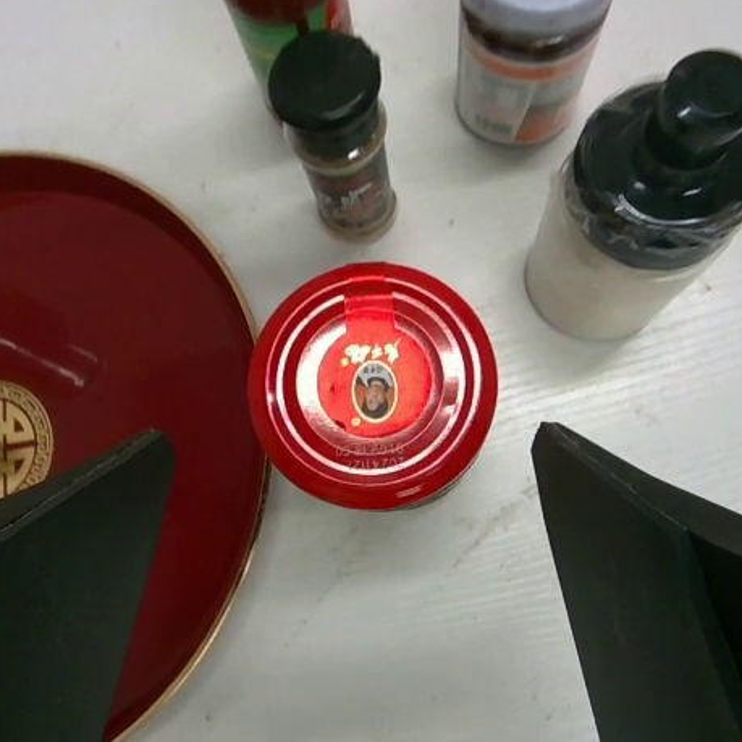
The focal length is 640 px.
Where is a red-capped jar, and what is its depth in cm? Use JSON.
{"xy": [374, 371], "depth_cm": 16.4}
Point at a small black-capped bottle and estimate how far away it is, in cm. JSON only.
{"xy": [327, 78], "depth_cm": 22.2}
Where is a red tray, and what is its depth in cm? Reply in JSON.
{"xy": [107, 314], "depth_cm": 32.1}
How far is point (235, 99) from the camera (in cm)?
34.7
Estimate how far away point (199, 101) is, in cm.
34.9
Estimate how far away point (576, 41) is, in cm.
25.0
